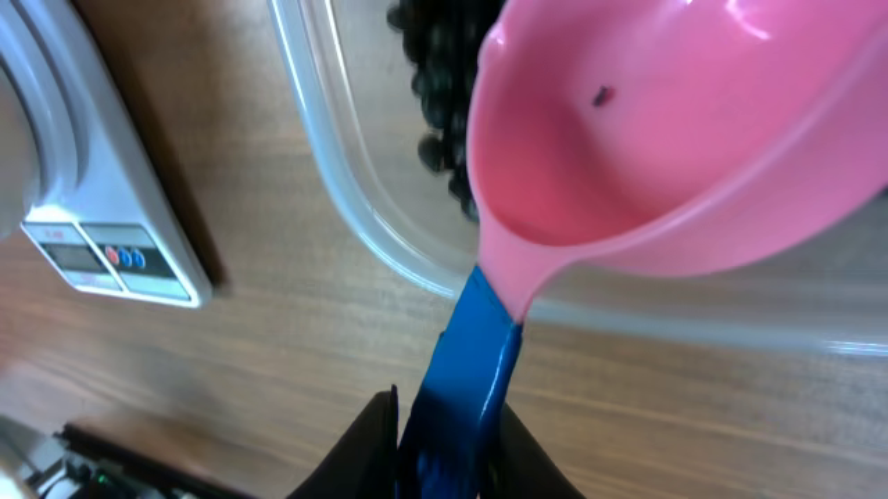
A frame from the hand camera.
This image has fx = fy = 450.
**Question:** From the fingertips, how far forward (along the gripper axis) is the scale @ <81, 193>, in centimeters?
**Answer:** 17.0cm.

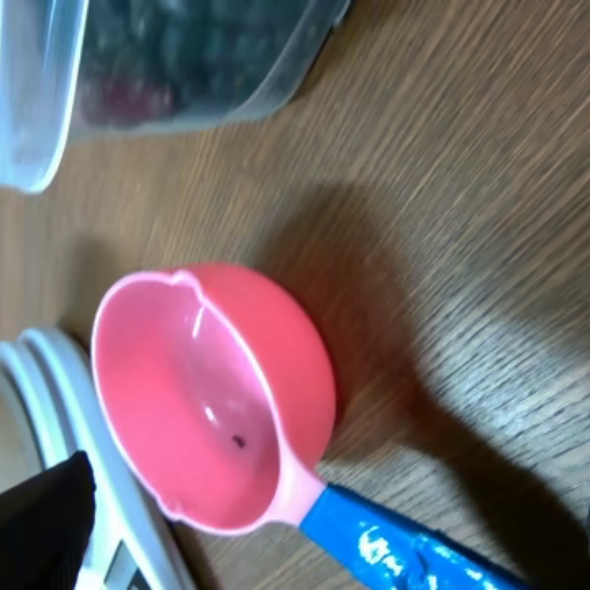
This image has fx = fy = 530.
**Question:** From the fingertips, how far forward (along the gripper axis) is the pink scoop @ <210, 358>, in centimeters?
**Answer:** 7.5cm.

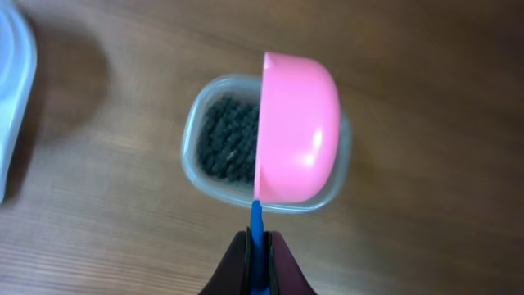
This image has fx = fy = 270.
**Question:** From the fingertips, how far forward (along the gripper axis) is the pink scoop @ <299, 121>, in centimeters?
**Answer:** 2.1cm.

